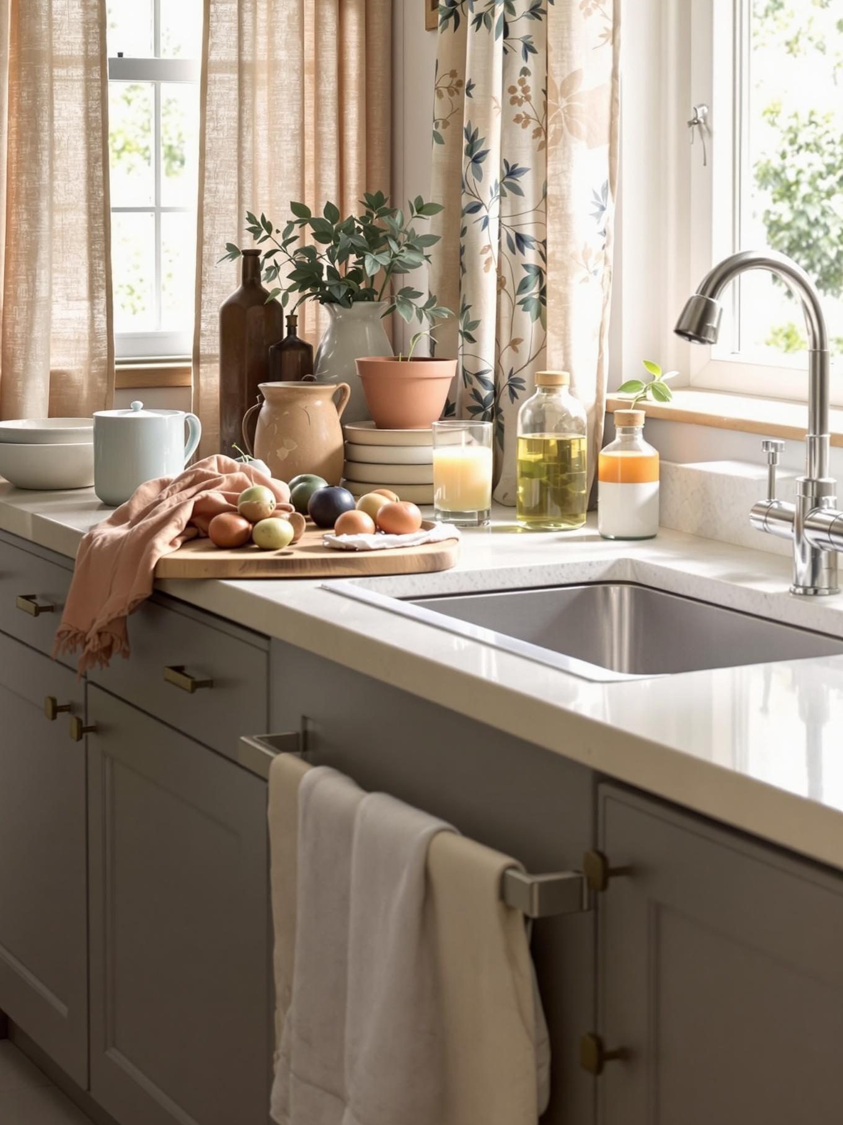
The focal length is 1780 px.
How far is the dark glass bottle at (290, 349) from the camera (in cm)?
292.0
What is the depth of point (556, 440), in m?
2.506
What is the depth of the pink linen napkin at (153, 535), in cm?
229.9
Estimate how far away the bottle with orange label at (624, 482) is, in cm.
238.9
